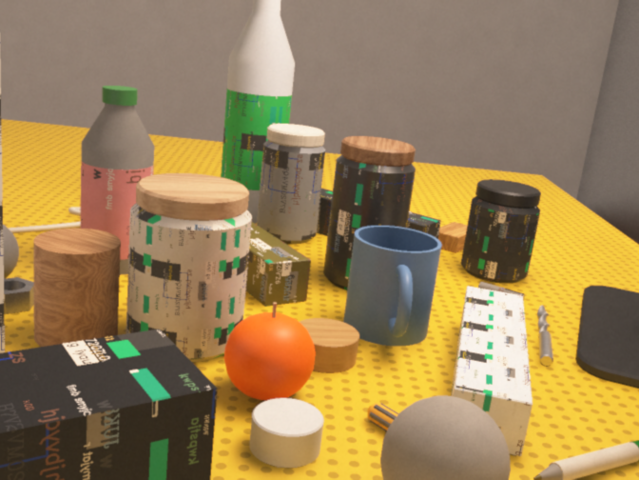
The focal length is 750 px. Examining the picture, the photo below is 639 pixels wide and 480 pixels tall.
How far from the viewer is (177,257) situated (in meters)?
0.51

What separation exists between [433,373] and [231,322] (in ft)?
0.51

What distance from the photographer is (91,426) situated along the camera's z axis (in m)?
0.35

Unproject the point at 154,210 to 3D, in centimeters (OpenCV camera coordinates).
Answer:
(-11.1, -2.0, 50.9)

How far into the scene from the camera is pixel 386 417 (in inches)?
18.67

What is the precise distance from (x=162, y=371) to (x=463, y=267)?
0.47 metres

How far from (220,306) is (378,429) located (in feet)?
0.46

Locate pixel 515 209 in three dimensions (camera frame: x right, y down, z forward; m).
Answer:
(0.197, -0.031, 0.756)

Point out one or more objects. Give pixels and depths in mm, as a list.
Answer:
- jar [501, 230]: 759 mm
- cylinder [286, 432]: 424 mm

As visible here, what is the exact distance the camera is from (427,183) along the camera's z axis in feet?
4.00

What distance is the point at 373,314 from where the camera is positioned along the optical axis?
599mm

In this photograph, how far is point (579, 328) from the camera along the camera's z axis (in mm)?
664

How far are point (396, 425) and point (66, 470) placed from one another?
0.530 ft

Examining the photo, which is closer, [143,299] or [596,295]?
[143,299]

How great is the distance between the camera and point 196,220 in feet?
1.67

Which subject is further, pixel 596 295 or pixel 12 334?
pixel 596 295

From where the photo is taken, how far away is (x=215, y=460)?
43.0cm

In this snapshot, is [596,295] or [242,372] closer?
[242,372]
